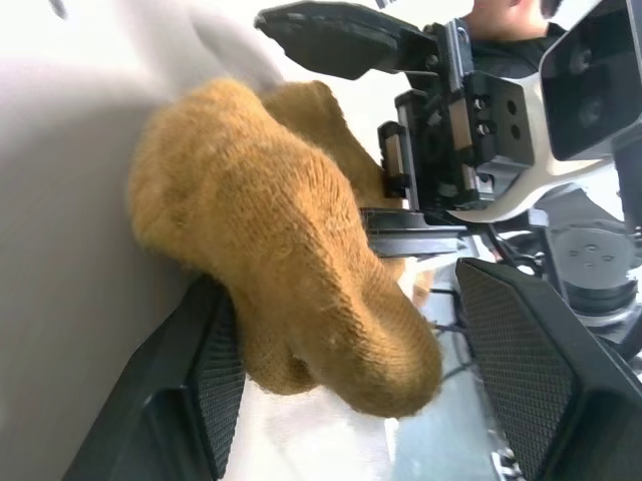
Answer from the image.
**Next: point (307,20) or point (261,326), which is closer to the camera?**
point (261,326)

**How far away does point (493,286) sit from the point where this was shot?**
83 millimeters

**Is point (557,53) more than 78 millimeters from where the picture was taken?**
yes

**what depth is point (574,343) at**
63 millimeters

